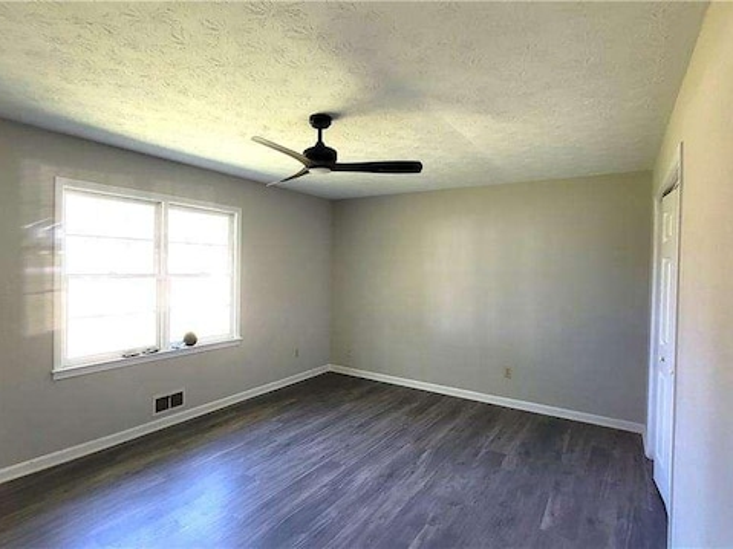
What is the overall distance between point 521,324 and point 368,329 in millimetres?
1972

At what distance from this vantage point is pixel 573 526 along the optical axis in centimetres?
256

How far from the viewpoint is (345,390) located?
5.10 meters

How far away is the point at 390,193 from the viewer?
5.40 metres

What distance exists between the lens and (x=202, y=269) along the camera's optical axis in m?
4.15

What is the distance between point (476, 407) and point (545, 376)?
79 cm

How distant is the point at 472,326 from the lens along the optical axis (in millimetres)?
5006

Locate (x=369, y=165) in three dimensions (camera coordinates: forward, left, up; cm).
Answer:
(270, -1, 71)

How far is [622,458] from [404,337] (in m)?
2.56

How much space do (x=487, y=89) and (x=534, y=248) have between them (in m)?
2.74

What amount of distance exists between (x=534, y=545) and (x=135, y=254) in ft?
11.8

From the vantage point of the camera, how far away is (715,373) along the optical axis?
4.90 ft

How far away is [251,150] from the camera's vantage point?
3368 millimetres

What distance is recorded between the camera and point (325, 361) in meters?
5.91

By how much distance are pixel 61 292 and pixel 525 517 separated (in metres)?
3.55

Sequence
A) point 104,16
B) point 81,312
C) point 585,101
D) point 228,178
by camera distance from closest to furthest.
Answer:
point 104,16, point 585,101, point 81,312, point 228,178

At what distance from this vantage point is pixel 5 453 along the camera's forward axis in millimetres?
2607

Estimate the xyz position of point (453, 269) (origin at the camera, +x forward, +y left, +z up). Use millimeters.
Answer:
(5098, -1030, 55)

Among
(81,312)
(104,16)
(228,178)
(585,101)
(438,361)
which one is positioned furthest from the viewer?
(438,361)

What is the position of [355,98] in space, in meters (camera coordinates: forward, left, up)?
(2.37, 0.07, 1.01)

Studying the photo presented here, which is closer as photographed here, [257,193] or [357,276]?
[257,193]

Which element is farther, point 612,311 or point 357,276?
point 357,276

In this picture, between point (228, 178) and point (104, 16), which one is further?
point (228, 178)
